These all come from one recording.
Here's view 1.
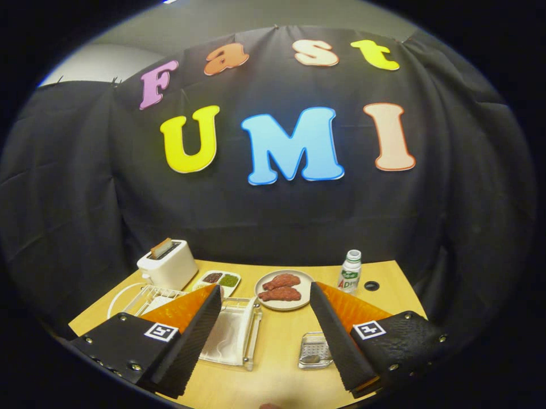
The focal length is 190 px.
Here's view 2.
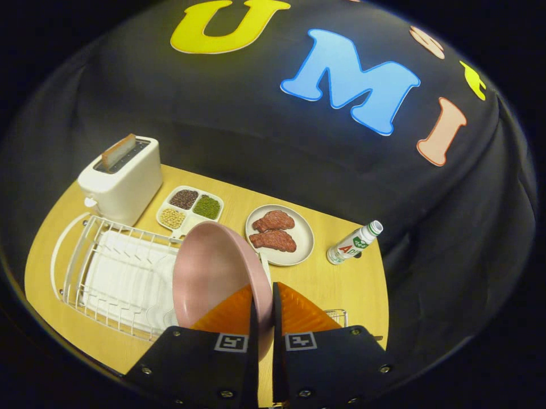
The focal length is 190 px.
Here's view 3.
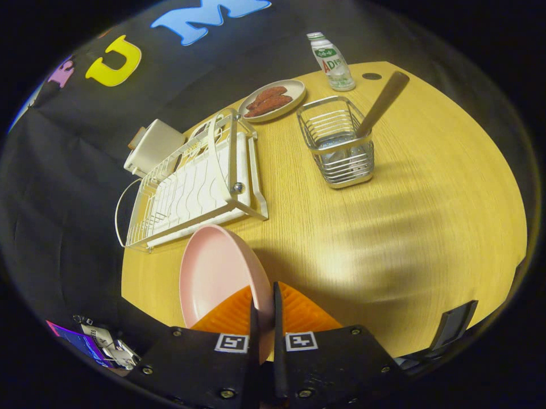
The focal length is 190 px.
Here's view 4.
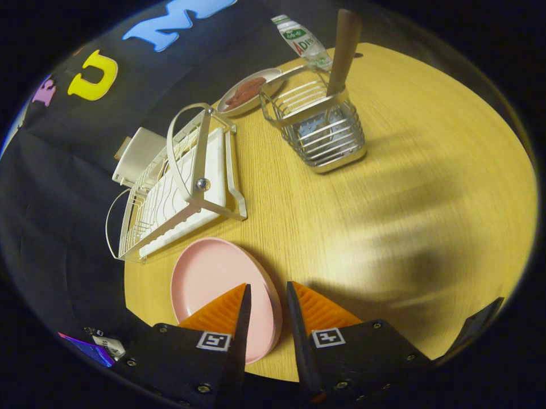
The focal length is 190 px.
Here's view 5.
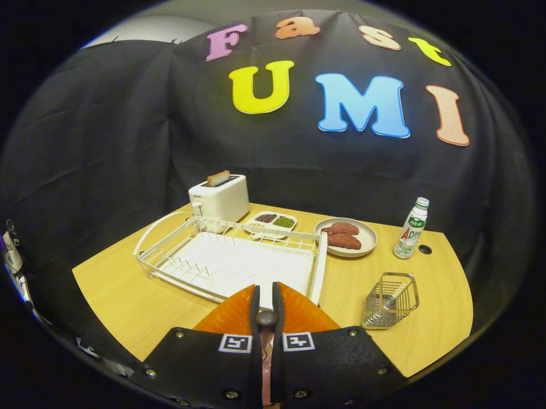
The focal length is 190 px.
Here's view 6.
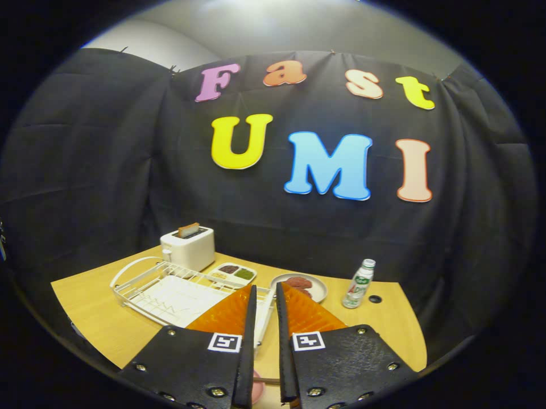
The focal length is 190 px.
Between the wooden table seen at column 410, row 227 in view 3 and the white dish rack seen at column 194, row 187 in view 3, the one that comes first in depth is the wooden table.
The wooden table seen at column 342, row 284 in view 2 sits 478 mm from the camera.
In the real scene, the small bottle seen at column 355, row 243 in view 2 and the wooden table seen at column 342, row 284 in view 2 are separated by 158 mm, point to point.
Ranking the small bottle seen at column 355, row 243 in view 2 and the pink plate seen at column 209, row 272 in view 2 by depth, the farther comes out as the small bottle.
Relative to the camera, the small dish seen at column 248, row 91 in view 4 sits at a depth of 386 mm.
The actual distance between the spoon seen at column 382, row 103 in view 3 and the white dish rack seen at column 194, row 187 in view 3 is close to 425 mm.
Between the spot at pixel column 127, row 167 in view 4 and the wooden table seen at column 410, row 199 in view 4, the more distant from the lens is the spot at pixel column 127, row 167 in view 4.
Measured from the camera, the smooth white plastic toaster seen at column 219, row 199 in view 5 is 569 mm away.
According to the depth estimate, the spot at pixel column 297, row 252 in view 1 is 751 mm from the camera.
